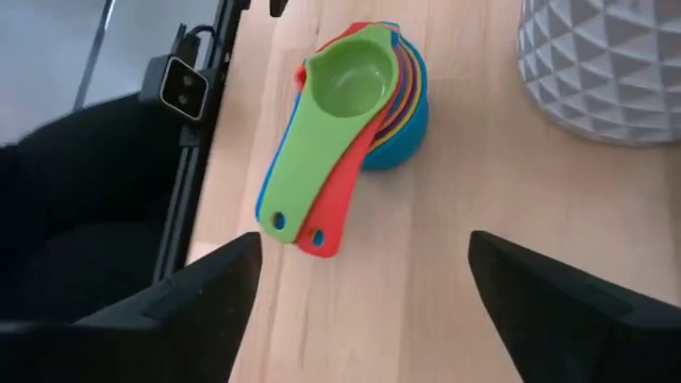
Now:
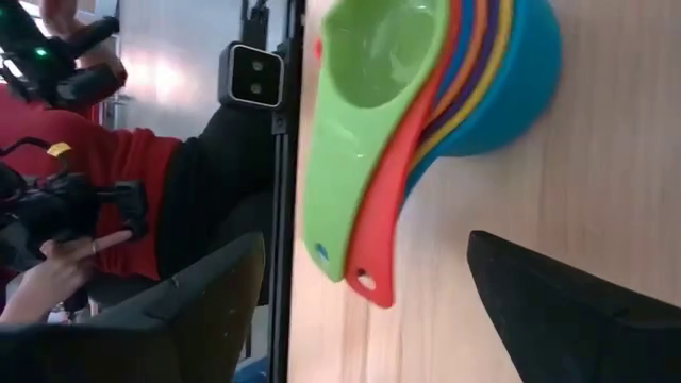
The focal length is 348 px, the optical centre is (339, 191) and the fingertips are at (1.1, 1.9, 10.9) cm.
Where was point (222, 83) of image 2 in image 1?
[153, 86]
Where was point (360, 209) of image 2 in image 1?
[325, 183]
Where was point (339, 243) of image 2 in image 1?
[304, 209]
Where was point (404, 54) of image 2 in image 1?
[359, 94]
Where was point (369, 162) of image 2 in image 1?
[340, 150]
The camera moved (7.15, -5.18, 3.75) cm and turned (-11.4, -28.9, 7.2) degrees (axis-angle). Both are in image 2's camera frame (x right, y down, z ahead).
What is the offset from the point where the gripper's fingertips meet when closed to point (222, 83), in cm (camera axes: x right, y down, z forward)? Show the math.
In image 1: (153, 86)
Lens distortion: small
Corrected for the turn = (153, 86) rotated by (11.4, 28.9, -7.2) degrees = (323, 37)
Parallax in x = 323 - 222 = 101 px
Pixels from centre = 323 - 339 = -16 px
Depth = (focal length · move right - pixels from centre · move ahead) / parallax = (348 · 7.15 - (-16) · 3.75) / 101 = (2488.2 - (-60)) / 101 = 2548.2 / 101 = 25.2 cm
Right of the camera = (x - centre x) · depth / focal length = (222 - 339) · 25.2 / 348 = -8.5 cm
Down from the camera = (y - centre y) · depth / focal length = (83 - 191) · 25.2 / 348 = -7.8 cm
Offset = (right, down, depth) - fingertips = (-8.5, -7.8, 25.2) - (1.1, 1.9, 10.9) = (-9.6, -9.7, 14.3) cm
If I closed now, would that point be between the fingertips? no
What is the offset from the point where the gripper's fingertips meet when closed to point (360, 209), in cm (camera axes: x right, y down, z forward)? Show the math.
In image 1: (325, 183)
Lens distortion: small
Corrected for the turn = (325, 183) rotated by (11.4, 28.9, -7.2) degrees = (510, 96)
Parallax in x = 510 - 360 = 150 px
Pixels from centre = 510 - 339 = 171 px
Depth = (focal length · move right - pixels from centre · move ahead) / parallax = (348 · 7.15 - 171 · 3.75) / 150 = (2488.2 - 641.25) / 150 = 1846.95 / 150 = 12.3 cm
Right of the camera = (x - centre x) · depth / focal length = (360 - 339) · 12.3 / 348 = 0.7 cm
Down from the camera = (y - centre y) · depth / focal length = (209 - 191) · 12.3 / 348 = 0.6 cm
Offset = (right, down, depth) - fingertips = (0.7, 0.6, 12.3) - (1.1, 1.9, 10.9) = (-0.4, -1.3, 1.4) cm
If I closed now, would that point be between the fingertips? no
